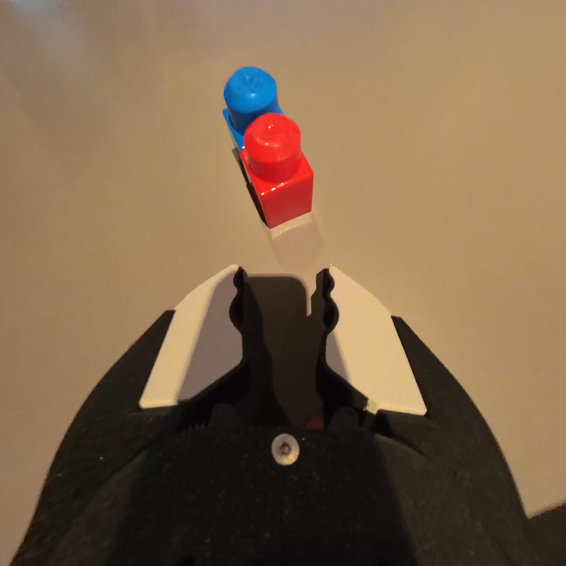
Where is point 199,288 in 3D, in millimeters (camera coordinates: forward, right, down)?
(105, -37, 2)

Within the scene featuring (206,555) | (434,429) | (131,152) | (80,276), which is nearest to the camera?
(206,555)

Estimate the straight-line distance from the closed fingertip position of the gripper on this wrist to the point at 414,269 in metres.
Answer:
0.081

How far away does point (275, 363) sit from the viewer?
5.52 inches

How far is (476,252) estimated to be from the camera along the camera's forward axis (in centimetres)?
14.5

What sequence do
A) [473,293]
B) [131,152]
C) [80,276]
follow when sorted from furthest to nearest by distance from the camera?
[131,152] → [80,276] → [473,293]

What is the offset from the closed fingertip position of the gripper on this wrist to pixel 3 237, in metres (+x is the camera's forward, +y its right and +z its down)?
(0.030, -0.207, -0.026)

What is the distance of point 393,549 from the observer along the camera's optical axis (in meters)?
0.038

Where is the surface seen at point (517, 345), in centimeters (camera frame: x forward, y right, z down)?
(13.1, 13.0, 3.5)

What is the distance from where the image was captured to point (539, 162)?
15.4 cm

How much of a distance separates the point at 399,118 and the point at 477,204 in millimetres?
81

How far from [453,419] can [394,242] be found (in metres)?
0.112

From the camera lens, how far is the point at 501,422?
12.4cm

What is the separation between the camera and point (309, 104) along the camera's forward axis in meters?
0.180

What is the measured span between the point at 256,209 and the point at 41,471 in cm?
20.2

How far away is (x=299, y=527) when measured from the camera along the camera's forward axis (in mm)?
40

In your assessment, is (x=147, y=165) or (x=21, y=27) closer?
(x=147, y=165)

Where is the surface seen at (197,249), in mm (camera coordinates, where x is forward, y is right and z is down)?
(161, -58, -23)

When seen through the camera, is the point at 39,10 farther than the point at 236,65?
Yes

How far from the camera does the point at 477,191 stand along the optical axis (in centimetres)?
15.3

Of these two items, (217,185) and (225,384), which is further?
(217,185)

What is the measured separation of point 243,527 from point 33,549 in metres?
0.035

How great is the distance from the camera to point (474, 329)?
0.135 metres

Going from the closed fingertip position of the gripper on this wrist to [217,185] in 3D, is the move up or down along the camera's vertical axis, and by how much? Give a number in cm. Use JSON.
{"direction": "up", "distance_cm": 6.2}

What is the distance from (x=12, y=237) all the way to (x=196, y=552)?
242 millimetres

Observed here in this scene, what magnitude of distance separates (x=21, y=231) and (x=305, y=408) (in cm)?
23.6

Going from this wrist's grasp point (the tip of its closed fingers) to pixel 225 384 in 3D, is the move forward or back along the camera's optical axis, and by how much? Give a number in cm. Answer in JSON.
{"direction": "back", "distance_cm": 7.7}
